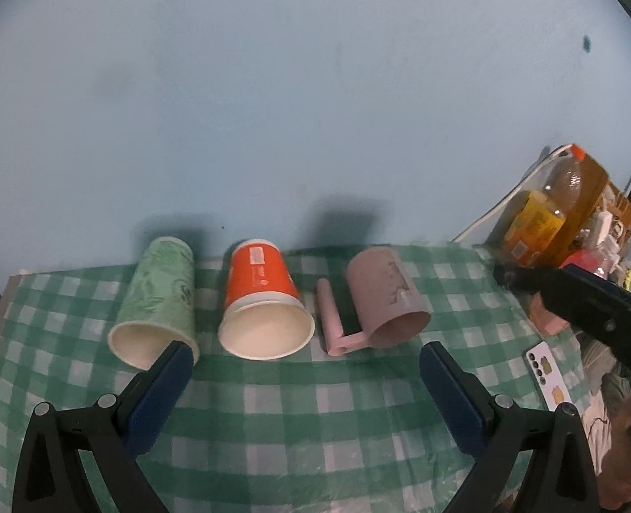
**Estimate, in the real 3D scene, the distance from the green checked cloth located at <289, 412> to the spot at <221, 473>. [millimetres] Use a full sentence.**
The straight-line distance between the green checked cloth located at <289, 412> and the spot at <221, 473> is 90 millimetres.

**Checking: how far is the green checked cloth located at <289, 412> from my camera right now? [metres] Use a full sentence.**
The green checked cloth located at <289, 412> appears at a camera distance of 0.228 metres.

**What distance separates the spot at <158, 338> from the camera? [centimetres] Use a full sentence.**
In this image, the depth of the spot at <158, 338> is roughly 23.8 centimetres.

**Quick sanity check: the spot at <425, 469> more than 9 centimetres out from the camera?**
Yes

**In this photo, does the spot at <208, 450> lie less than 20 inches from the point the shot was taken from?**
Yes

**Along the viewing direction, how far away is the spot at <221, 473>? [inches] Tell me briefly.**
The spot at <221, 473> sits 6.8 inches from the camera.

